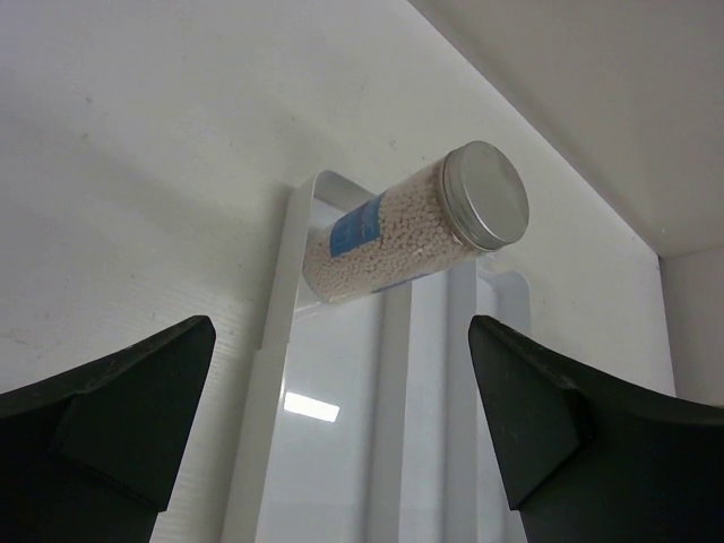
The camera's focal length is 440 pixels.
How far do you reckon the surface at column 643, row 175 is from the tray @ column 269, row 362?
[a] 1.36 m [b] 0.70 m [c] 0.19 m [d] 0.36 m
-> [b] 0.70 m
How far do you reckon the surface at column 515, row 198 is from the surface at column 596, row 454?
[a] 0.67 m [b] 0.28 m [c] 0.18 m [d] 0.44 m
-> [c] 0.18 m
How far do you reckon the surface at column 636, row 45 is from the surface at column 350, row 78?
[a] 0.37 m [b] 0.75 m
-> [a] 0.37 m
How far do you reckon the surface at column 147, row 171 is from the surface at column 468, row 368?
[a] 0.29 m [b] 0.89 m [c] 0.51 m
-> [a] 0.29 m
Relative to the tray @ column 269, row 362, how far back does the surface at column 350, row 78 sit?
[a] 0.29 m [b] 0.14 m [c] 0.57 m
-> [b] 0.14 m
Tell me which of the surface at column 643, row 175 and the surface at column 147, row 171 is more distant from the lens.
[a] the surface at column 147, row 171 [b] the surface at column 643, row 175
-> [b] the surface at column 643, row 175
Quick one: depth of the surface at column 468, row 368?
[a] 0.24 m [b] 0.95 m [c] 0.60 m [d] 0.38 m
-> [d] 0.38 m
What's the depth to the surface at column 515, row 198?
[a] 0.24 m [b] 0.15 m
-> [a] 0.24 m
